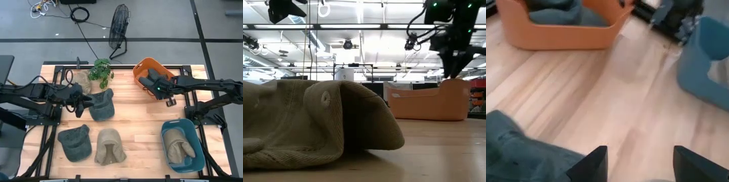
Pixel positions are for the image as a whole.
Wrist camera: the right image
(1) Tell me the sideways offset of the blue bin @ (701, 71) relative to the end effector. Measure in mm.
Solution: 166 millimetres to the right
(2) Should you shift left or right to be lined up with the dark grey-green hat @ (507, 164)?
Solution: left
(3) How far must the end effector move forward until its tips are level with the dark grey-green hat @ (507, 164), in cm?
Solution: about 17.0 centimetres
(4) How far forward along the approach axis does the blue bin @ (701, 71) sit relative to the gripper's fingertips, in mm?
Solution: about 394 millimetres
